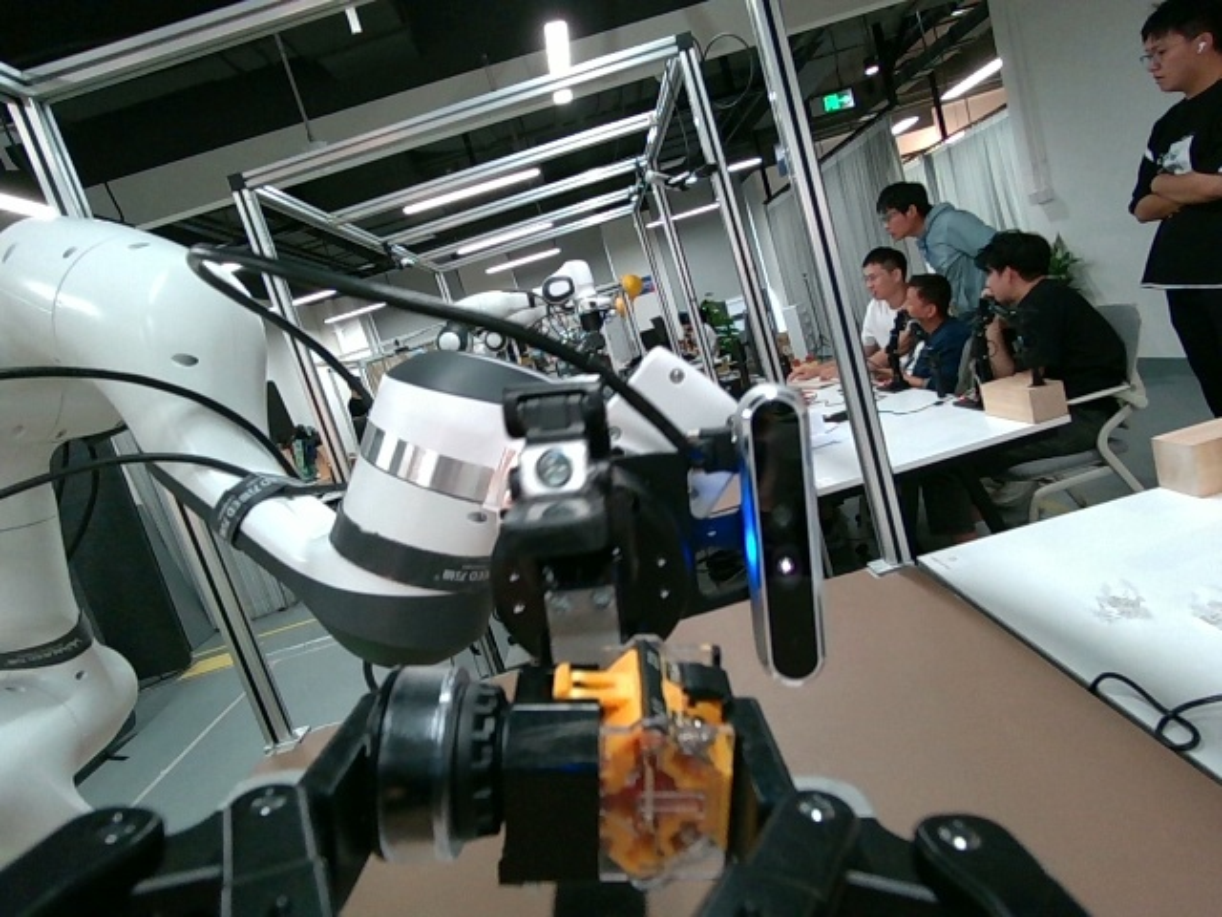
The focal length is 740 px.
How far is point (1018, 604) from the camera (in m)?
1.06
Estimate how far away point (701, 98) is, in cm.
187.0
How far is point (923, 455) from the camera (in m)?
2.08
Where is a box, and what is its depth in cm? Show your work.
Location: (1186, 453)
Endpoints: (1186, 428), (1186, 493)
Size in pixels = 493 - 428 = 65 px
Real size ≈ 11.3 cm
Distance from the camera = focal length × real size / size in pixels = 740 × 11.3 / 65 = 128.6 cm
